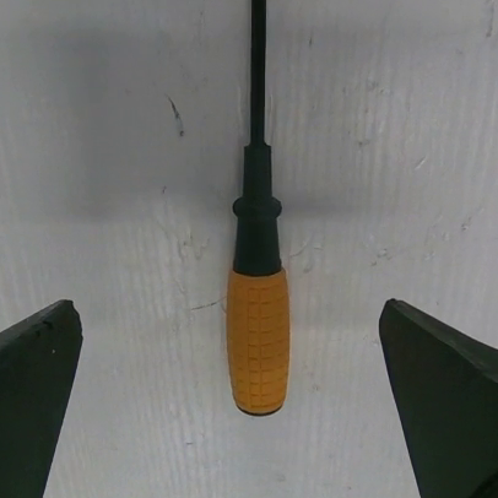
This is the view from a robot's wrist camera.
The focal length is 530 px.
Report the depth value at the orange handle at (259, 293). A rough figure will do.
17 centimeters

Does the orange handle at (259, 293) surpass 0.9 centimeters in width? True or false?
true

